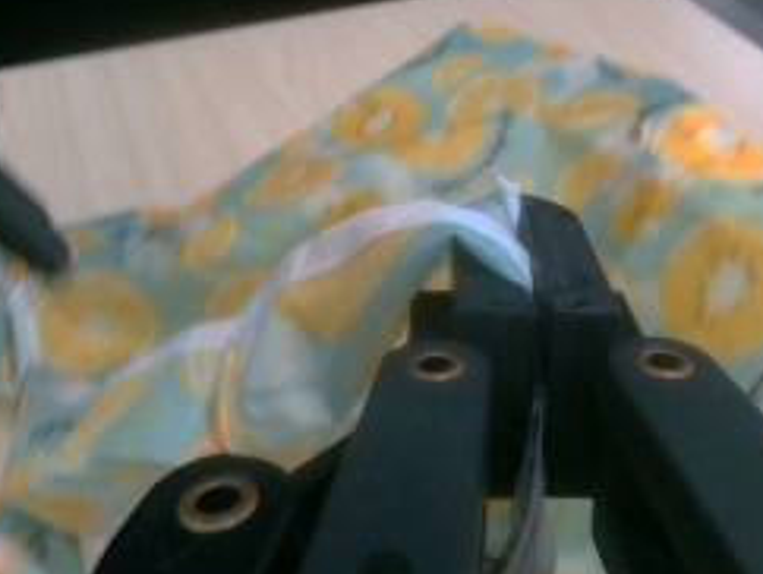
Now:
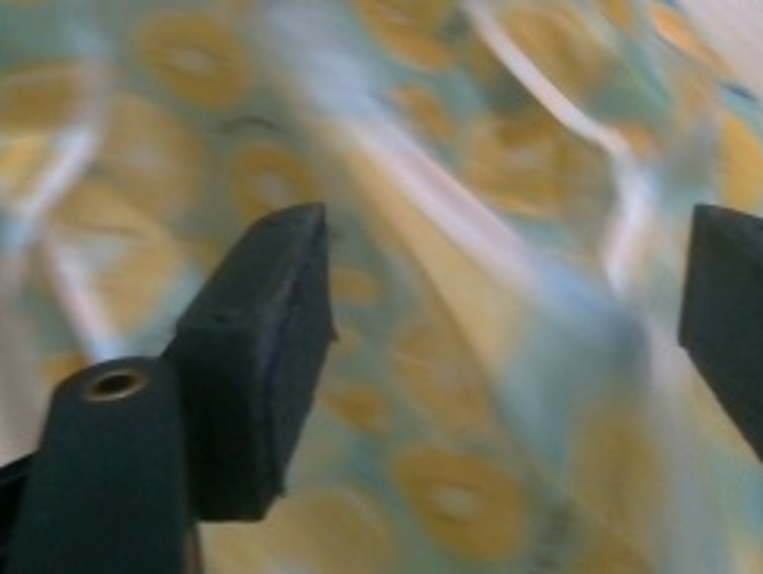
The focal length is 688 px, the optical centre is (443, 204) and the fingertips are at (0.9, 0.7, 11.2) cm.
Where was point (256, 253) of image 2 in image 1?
[465, 392]
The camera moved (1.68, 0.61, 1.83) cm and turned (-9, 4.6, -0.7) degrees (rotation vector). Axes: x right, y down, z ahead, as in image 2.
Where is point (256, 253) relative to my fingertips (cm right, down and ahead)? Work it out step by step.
Match in image 1: (465, 392)
Lens distortion: small
Corrected for the turn = (465, 392) rotated by (9, -4.6, 0.7) degrees = (408, 280)
Disparity in x = 408 − 256 = 152 px
Pixels from centre = 408 − 443 = -35 px
Depth = (focal length × move right − pixels from centre × move ahead) / disparity = (688 × 1.68 − (-35) × 1.83) / 152 = (1155.84 − (-64.05)) / 152 = 1219.89 / 152 = 8.0 cm
Right of the camera = (x − centre x) × depth / focal length = (256 − 443) × 8.0 / 688 = -2.2 cm
Down from the camera = (y − centre y) × depth / focal length = (253 − 204) × 8.0 / 688 = 0.6 cm
From the fingertips = (right, down, depth) − fingertips = (-2.2, 0.6, 8.0) − (0.9, 0.7, 11.2) = (-3.1, -0.1, -3.2) cm
Would the fingertips close on that exact spot? maybe
